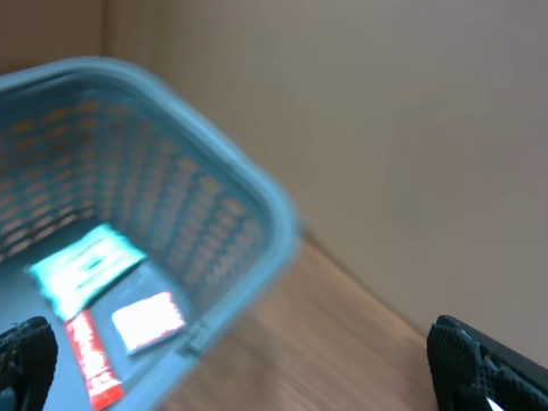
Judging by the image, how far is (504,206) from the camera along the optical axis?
0.502 meters

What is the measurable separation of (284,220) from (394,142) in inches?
10.53

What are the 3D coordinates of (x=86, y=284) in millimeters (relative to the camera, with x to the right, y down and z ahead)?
(-242, 102, 459)

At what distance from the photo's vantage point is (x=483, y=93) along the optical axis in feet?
1.457

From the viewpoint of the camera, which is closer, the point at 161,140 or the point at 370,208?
the point at 161,140

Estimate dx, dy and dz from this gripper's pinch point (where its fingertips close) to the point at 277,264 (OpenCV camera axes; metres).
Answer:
(0.011, 0.016, 0.221)

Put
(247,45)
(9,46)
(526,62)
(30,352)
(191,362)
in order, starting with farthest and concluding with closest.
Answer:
(247,45) → (9,46) → (526,62) → (191,362) → (30,352)

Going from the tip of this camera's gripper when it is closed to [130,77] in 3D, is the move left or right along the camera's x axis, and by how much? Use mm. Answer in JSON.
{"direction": "left", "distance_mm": 144}

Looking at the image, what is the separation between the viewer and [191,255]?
46.6 centimetres

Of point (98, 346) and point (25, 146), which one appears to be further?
point (98, 346)

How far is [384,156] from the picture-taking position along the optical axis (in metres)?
0.560

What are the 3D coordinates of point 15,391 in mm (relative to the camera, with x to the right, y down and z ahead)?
(-57, 41, 77)

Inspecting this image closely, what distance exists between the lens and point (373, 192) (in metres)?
0.603

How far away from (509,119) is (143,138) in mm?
421

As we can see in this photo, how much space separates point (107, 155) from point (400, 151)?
1.299ft

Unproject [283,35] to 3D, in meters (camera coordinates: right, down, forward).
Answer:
(0.013, -0.247, 0.541)

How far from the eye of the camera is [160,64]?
712 millimetres

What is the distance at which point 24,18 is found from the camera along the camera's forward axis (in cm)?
45.9

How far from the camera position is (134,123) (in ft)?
1.330

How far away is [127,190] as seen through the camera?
1.550 feet

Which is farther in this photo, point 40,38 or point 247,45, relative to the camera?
point 247,45

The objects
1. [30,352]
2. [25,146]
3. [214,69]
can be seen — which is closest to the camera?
[30,352]

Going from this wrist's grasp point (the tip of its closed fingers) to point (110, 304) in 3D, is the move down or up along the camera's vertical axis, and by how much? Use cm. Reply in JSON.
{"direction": "down", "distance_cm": 9.6}

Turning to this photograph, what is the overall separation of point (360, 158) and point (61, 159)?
0.417m

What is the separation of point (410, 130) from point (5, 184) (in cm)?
49.7

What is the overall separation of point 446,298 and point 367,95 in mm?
361

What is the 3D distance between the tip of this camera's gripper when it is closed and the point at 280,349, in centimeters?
51.9
